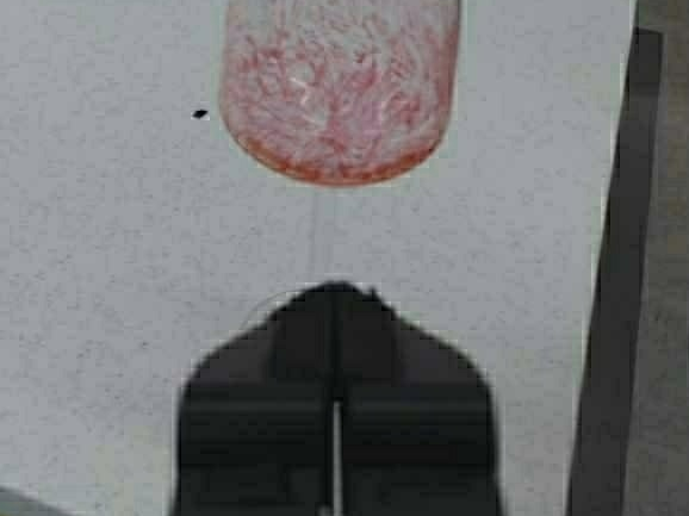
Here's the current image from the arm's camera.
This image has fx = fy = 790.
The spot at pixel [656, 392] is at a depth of 132.1 centimetres.
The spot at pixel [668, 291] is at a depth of 148.4 centimetres.
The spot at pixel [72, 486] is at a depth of 30.4 centimetres.
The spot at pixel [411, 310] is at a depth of 37.6 centimetres.
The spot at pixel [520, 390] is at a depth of 34.7 centimetres.
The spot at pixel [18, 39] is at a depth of 52.5 centimetres.
